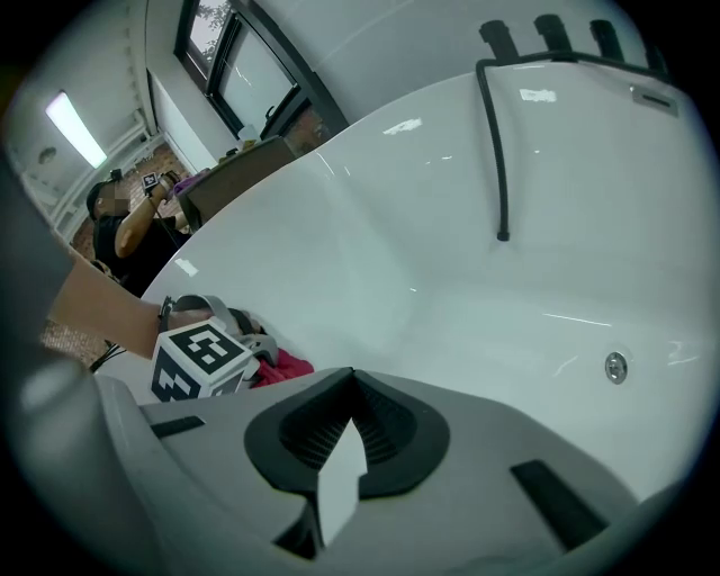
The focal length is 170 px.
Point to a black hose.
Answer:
(495,146)

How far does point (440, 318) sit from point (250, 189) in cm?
50.8

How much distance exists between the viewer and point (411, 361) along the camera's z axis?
35.4 cm

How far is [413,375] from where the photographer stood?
1.099ft

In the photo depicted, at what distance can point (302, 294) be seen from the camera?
33.0 cm

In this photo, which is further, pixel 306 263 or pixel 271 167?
pixel 271 167

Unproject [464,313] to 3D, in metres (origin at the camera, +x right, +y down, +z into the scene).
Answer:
(0.242, 0.069, 0.351)

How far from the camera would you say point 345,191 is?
387 mm

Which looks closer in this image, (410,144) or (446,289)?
(410,144)

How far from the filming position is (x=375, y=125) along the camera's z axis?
0.867 ft

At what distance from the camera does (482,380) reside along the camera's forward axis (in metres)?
0.261

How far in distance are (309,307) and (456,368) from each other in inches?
12.92

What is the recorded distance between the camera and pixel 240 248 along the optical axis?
0.886ft

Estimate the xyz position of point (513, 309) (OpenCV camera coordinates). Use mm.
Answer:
(334, 57, 289)

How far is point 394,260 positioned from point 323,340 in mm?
258

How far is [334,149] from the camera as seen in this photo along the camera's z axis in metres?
0.346

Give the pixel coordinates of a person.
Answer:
(125, 218)

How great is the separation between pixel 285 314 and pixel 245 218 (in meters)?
0.200

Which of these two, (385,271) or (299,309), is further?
(385,271)
